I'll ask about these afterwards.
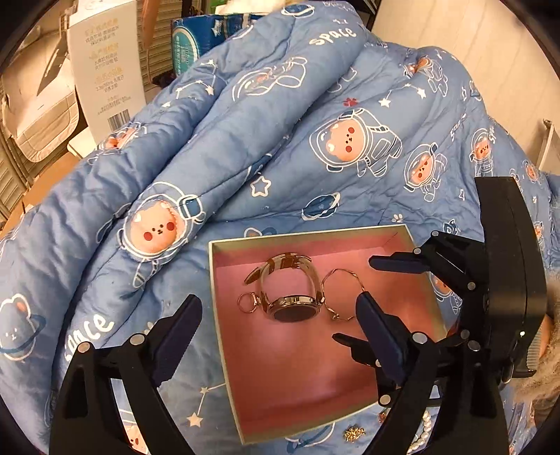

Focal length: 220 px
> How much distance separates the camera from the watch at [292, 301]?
Around 15.5cm.
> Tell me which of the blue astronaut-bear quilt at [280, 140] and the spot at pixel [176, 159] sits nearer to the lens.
The spot at pixel [176, 159].
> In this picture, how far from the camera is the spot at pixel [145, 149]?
Around 14.9cm.
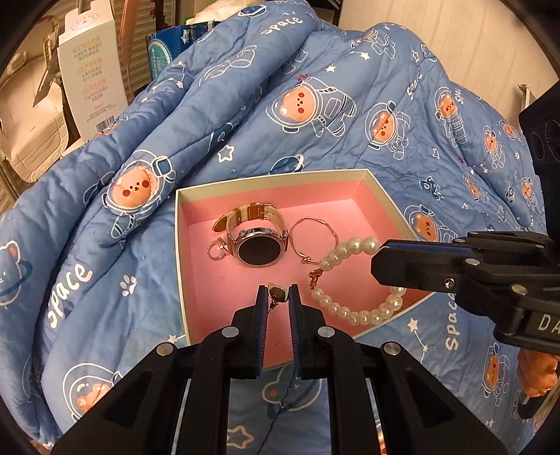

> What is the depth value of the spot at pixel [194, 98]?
Around 17.3cm.
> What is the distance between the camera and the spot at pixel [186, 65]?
Around 21.8cm.
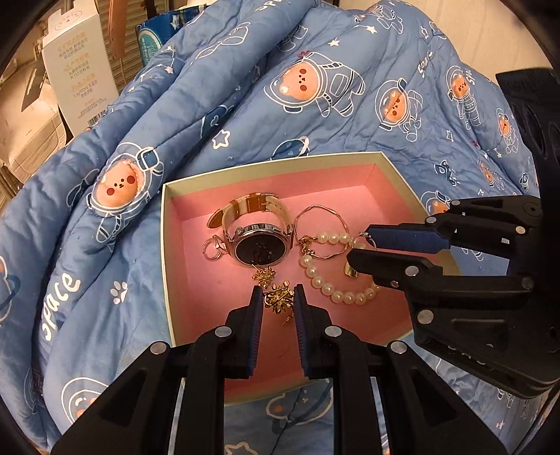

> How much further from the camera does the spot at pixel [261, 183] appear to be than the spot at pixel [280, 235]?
Around 3.3cm.
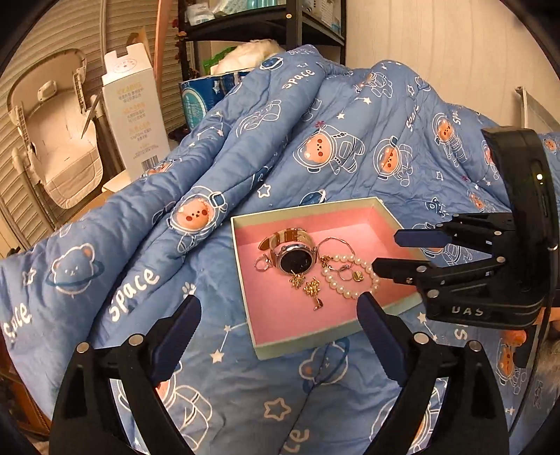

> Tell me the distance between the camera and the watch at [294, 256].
Around 22.7cm.
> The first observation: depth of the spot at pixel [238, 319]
Around 17.4cm.
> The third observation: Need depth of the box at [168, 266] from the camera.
Around 11.6cm.
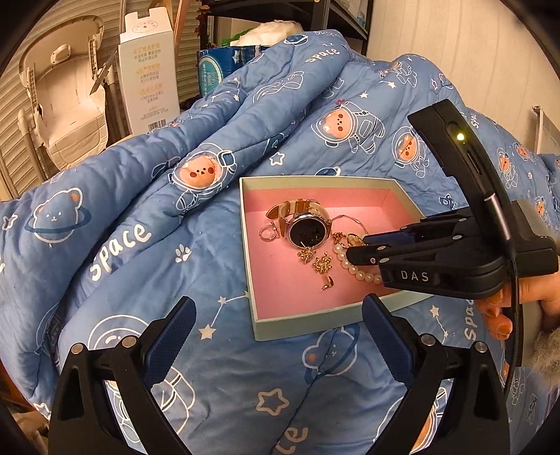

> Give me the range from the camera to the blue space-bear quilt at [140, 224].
Around 16.6cm.
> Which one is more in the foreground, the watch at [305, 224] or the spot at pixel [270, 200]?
The watch at [305, 224].
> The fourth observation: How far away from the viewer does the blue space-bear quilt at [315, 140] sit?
Around 29.7cm.
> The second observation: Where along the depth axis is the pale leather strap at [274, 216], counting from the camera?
Around 20.7cm.
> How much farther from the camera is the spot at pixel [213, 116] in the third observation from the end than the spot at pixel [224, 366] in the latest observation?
4.1cm.
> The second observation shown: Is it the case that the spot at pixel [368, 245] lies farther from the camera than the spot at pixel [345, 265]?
No.
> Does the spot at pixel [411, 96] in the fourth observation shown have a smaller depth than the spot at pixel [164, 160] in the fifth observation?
No.
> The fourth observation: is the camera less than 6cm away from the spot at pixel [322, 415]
No.
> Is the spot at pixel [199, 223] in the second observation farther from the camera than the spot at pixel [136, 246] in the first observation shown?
Yes.
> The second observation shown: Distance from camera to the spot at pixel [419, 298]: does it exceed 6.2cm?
Yes.
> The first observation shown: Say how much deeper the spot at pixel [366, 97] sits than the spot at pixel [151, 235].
Around 6.4cm.
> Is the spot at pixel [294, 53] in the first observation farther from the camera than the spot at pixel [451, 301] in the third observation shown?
Yes.
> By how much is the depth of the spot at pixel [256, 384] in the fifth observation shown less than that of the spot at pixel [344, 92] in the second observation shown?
8.4cm.
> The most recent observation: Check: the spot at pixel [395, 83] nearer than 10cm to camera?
No.
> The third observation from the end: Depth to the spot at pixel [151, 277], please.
Around 14.6cm.
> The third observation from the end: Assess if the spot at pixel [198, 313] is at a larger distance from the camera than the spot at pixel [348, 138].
No.
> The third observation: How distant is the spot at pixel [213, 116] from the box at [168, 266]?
Around 14.2cm.
